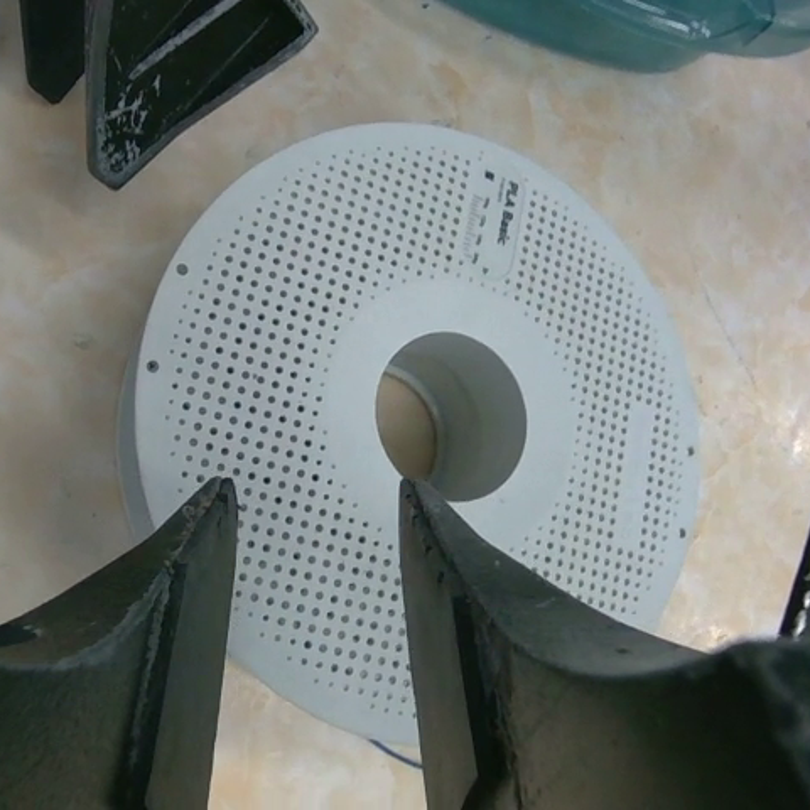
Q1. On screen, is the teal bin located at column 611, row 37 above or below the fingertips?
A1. Above.

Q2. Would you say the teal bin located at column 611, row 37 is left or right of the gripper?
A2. Right.

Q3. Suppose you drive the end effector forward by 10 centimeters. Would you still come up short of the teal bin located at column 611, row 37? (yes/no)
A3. Yes.

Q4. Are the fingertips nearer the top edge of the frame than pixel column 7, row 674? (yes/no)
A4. Yes.

